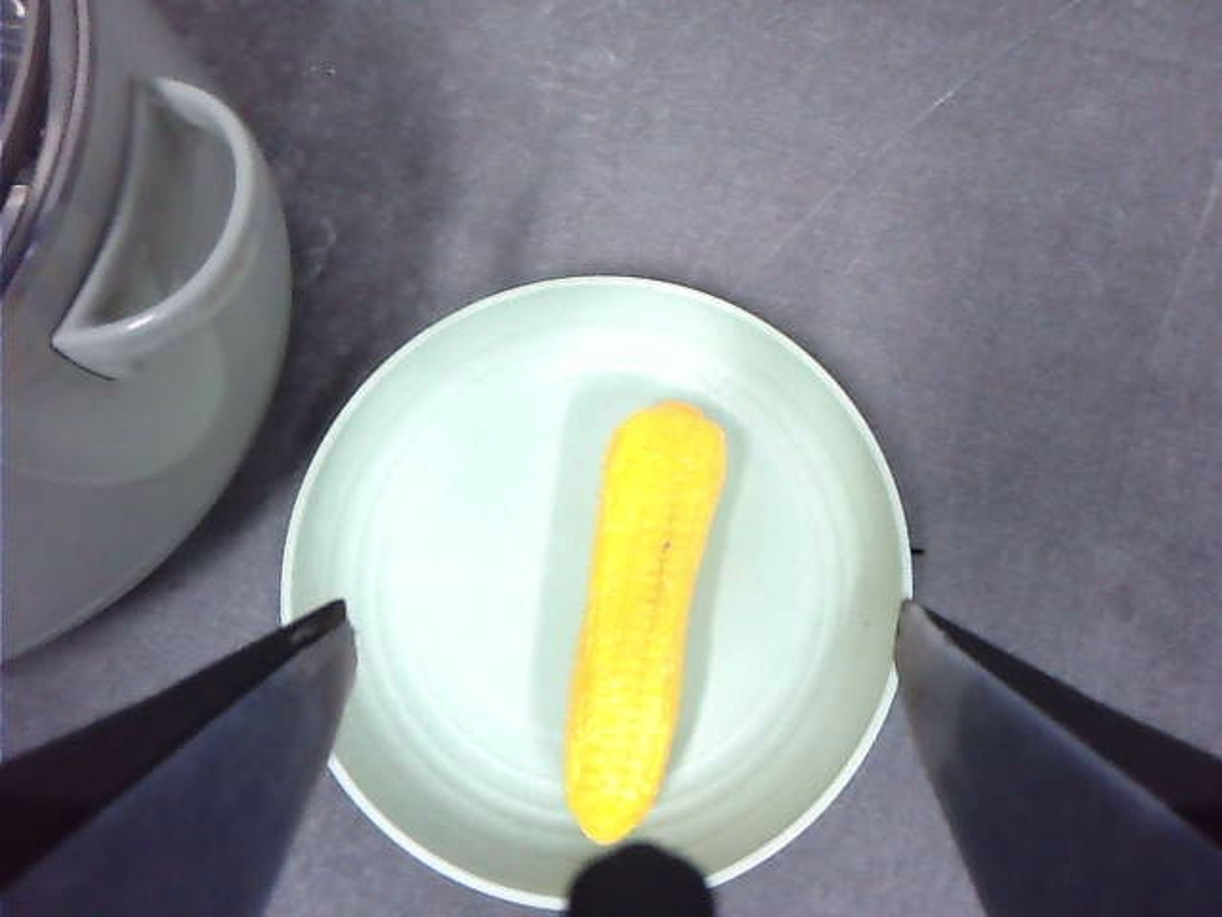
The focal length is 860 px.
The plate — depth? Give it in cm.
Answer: Roughly 30.4 cm
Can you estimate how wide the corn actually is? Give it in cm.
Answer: Roughly 3.2 cm
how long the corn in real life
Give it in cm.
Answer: Roughly 13.6 cm
